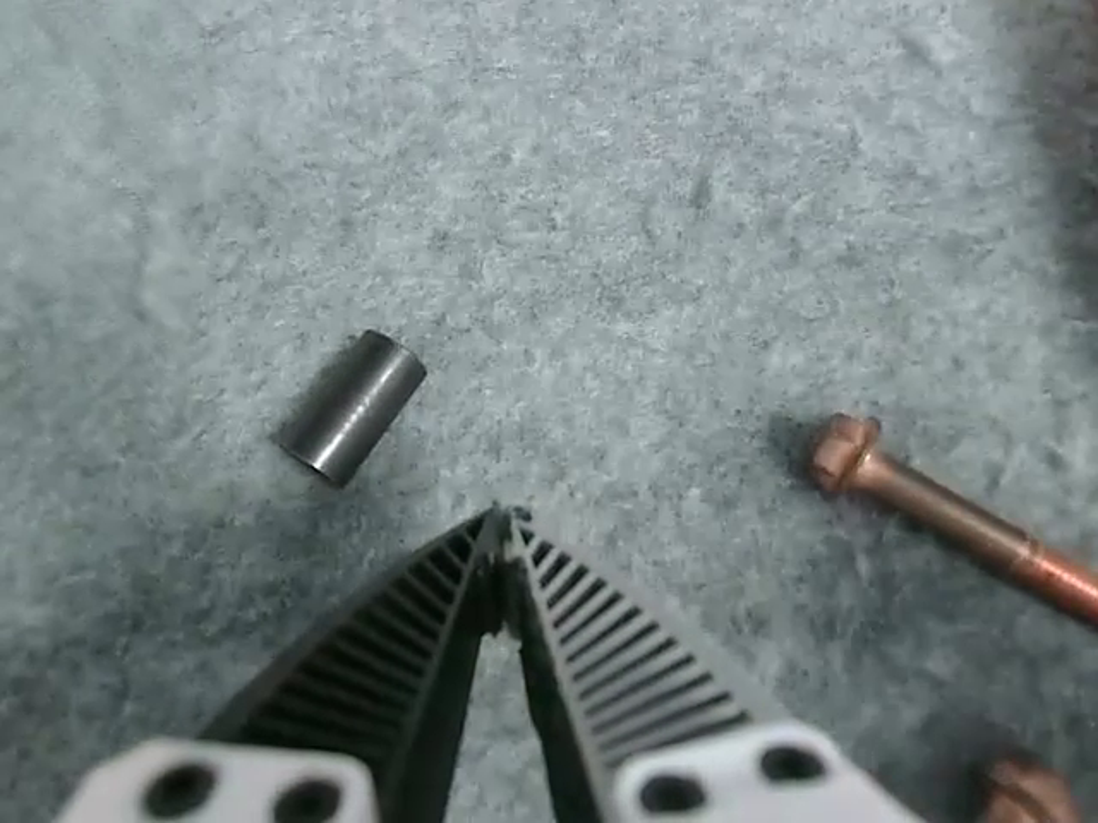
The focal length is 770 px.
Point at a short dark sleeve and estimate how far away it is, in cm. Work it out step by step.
Location: (352, 407)
Opposite edges: (305, 465), (397, 341)
Apparent size = sqrt((397 - 305)**2 + (465 - 341)**2) = 154 px
Real size ~ 3.4 cm
Distance = focal length * real size / apparent size = 770 * 3.4 / 154 = 17.0 cm
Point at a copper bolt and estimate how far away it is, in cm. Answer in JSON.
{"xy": [953, 523], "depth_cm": 16.0}
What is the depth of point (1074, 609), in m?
0.15
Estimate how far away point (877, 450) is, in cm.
16.5
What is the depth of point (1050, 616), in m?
0.16
